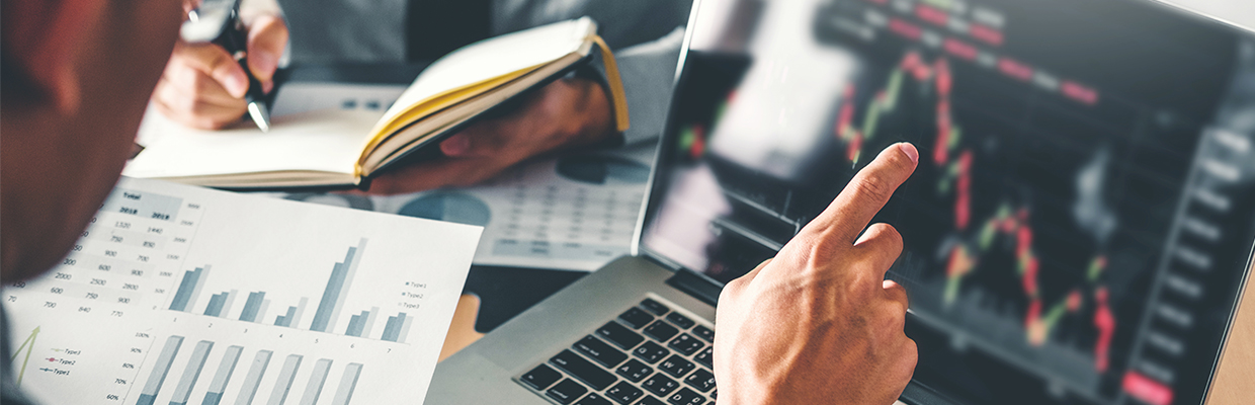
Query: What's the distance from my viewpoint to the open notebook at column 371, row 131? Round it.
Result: 0.45m
